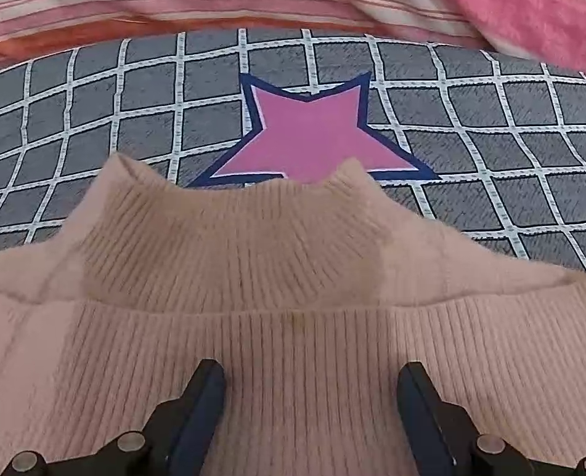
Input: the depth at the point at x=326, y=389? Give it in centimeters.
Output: 11 cm.
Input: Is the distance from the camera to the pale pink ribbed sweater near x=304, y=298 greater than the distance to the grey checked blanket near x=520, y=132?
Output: No.
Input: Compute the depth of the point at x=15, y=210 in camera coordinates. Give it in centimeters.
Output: 19 cm.
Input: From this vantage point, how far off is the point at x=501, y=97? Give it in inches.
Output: 9 in.
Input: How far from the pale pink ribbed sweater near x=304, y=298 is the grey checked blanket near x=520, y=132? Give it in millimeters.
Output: 190 mm.
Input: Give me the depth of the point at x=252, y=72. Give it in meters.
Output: 0.23 m.
